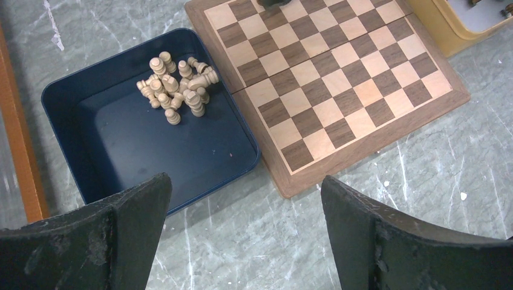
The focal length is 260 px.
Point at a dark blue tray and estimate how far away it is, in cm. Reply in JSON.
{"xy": [121, 144], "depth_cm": 32.7}
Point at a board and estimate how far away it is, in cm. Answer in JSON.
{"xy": [339, 72], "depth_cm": 34.0}
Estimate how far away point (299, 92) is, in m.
0.330
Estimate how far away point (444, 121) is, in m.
0.365
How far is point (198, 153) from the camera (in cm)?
33.1
